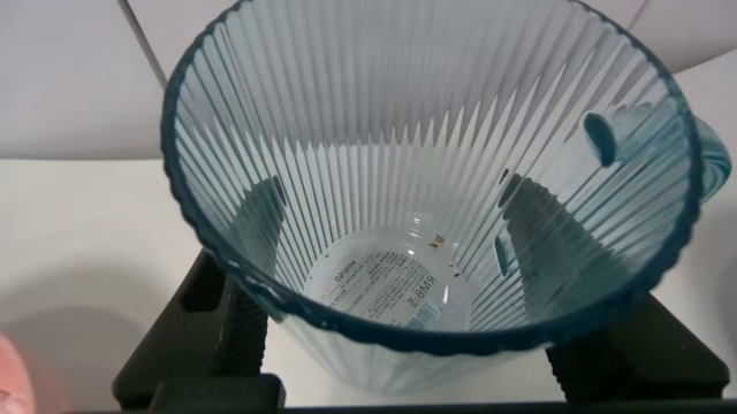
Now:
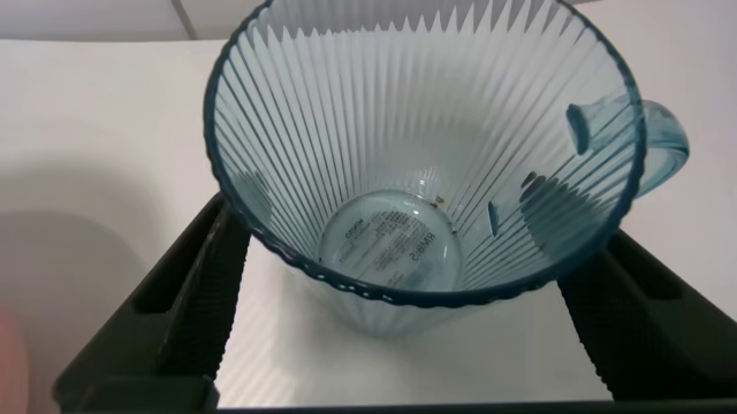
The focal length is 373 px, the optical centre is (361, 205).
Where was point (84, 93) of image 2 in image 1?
[114, 205]
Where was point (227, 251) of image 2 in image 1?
on the gripper
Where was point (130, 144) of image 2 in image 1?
[152, 248]
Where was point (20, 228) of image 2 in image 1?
[63, 323]
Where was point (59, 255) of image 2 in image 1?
[95, 345]
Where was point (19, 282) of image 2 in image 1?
[62, 369]
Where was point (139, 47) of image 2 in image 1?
[158, 164]
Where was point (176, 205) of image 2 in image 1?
hidden
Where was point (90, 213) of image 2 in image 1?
[120, 308]
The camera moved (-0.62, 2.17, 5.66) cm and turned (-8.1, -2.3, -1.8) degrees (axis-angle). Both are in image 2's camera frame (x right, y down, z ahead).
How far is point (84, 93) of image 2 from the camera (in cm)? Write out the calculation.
Match in image 1: (114, 205)
Lens distortion: small
Without the rotation = (114, 205) rotated by (8.1, 2.3, 1.8) degrees = (133, 145)
Parallax in y = 145 − 93 = 52 px
Pixels from centre = 145 − 205 = -60 px
Depth = (focal length × move down − pixels from centre × move ahead) ÷ parallax = (373 × 2.17 − (-60) × 5.66) ÷ 52 = (809.41 − (-339.6)) ÷ 52 = 1149.01 ÷ 52 = 22.1 cm
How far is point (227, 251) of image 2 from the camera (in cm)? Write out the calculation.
Match in image 1: it moves with the camera, so can't triangulate
Depth ≈ 9.3 cm
